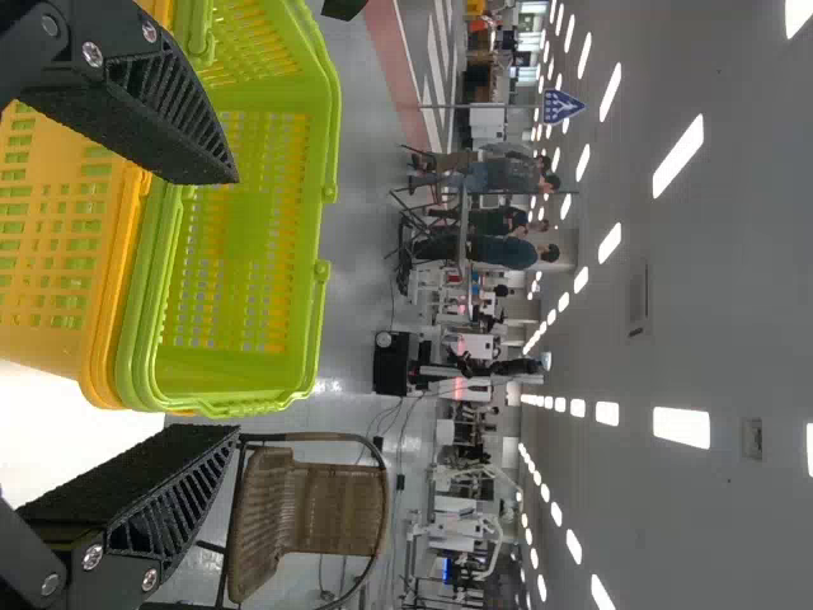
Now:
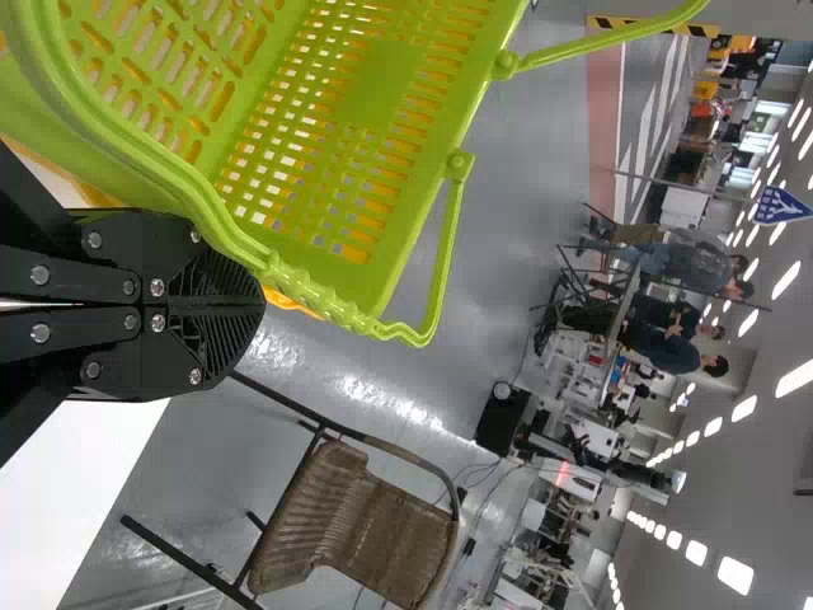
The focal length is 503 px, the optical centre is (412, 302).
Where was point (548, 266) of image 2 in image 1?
[387, 212]
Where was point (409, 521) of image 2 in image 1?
[345, 486]
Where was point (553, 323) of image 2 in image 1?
[408, 262]
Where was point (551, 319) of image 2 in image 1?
[406, 260]
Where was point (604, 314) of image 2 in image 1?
[449, 239]
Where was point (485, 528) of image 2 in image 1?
[408, 460]
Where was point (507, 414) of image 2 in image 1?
[395, 359]
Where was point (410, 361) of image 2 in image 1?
hidden
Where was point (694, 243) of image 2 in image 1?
[503, 154]
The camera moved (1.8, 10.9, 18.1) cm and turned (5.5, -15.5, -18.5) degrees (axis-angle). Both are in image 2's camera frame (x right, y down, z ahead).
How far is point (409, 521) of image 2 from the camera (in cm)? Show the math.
Match in image 1: (345, 486)
Lens distortion: small
Corrected for the turn = (345, 486) rotated by (-5.5, 15.5, 18.5) degrees = (415, 529)
Shift in y = 529 − 521 = 8 px, too small to triangulate
Depth by eye ≈ 162.8 cm
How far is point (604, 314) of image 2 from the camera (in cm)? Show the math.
Match in image 1: (449, 239)
Lens distortion: small
Corrected for the turn = (449, 239) rotated by (-5.5, 15.5, 18.5) degrees = (601, 323)
Shift in y = 323 − 314 = 9 px, too small to triangulate
Depth by eye ≈ 538.2 cm
